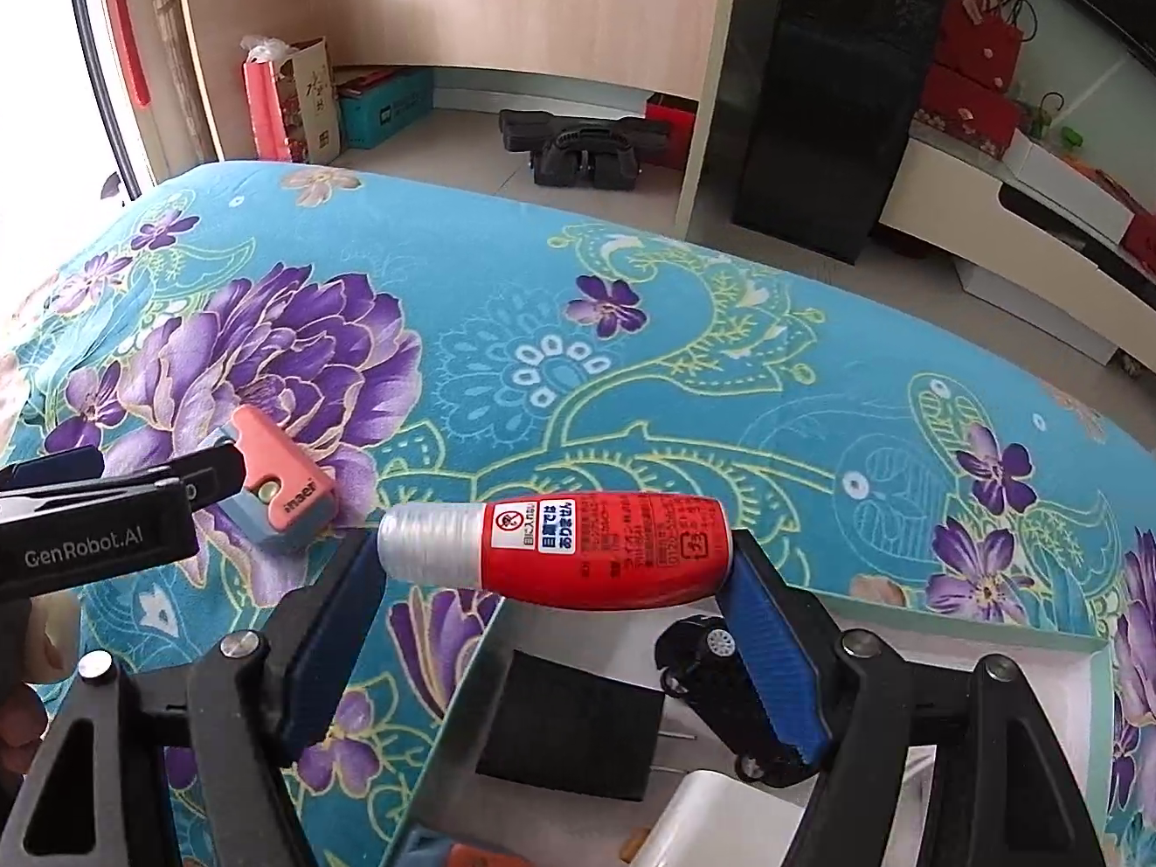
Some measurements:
[request] Not the length, the width: how wide is the red bottle (millimetres)?
[reply] 23 millimeters
[request] Of the two, the red bottle and the box at x=379, y=100, which one is farther back?
[reply] the box
